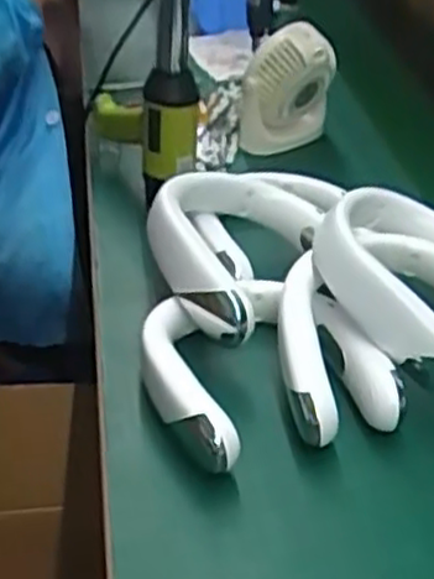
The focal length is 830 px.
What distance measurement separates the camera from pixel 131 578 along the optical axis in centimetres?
53.8

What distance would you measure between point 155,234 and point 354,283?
181mm

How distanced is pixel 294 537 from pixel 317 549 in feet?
0.06

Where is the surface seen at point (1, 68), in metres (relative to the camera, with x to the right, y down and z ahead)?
(-0.260, -0.264, 1.116)

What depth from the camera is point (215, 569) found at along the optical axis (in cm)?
54.2

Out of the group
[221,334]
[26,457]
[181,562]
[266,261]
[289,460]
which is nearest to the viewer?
[181,562]

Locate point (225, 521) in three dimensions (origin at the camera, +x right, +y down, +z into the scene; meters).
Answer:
(0.005, 0.165, 0.581)

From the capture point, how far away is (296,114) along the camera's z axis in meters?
1.15

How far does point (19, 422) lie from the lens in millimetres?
1020

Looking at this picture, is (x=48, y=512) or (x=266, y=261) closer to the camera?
(x=266, y=261)

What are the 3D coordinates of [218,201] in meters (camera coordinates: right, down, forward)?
(0.003, -0.085, 0.852)

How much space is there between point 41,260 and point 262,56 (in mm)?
427

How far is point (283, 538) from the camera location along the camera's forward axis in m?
0.56

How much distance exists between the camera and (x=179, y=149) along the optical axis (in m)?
0.95

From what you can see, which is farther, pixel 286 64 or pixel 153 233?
pixel 286 64

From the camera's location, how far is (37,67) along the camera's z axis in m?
1.17

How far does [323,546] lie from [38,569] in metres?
0.62

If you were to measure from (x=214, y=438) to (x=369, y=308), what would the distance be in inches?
7.50

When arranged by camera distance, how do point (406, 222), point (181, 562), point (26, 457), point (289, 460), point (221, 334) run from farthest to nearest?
1. point (26, 457)
2. point (406, 222)
3. point (221, 334)
4. point (289, 460)
5. point (181, 562)

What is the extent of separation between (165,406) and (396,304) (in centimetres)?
20.5

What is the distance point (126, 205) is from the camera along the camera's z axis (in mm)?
978

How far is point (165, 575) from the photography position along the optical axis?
0.54m

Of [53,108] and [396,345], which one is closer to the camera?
[396,345]
